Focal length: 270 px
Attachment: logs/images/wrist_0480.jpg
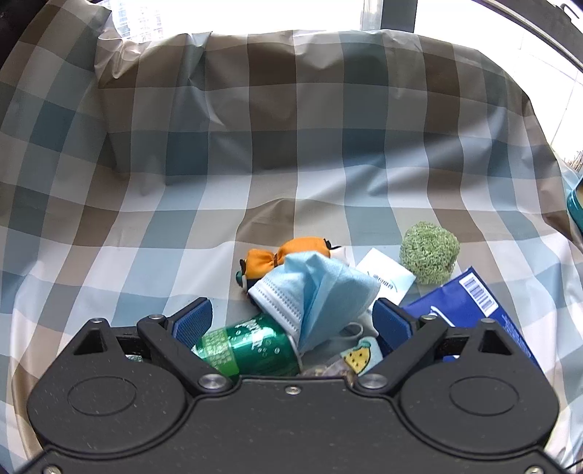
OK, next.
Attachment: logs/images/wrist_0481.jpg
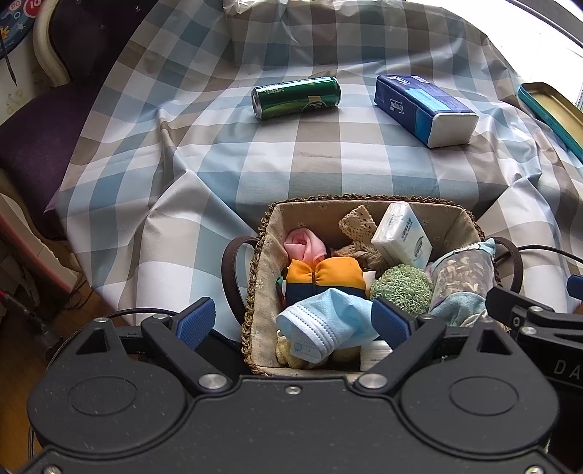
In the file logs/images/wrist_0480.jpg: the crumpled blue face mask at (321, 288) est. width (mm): 62
